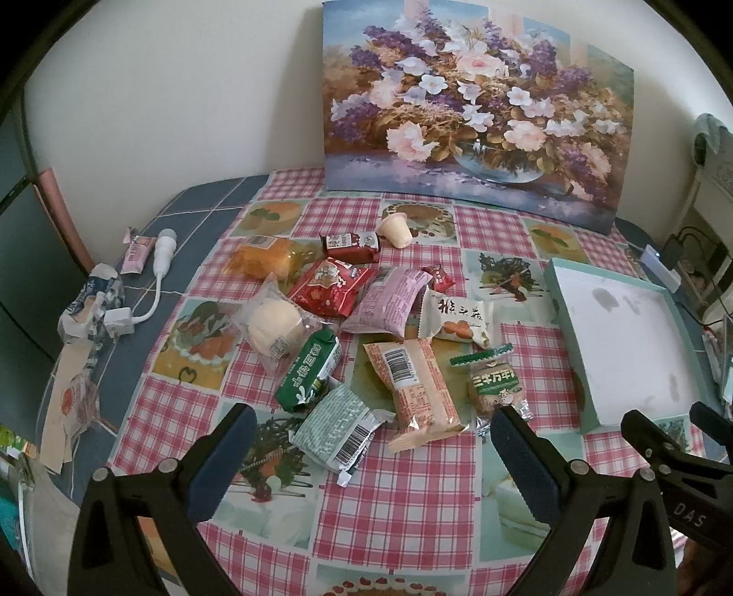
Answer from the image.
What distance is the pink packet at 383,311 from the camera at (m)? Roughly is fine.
0.26 m
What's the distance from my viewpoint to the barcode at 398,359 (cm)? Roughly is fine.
24 cm
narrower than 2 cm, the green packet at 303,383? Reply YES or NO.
NO
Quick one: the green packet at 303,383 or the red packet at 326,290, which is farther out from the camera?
the red packet
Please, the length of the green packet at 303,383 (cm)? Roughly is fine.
7 cm
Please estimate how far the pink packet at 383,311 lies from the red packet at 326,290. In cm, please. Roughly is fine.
7 cm
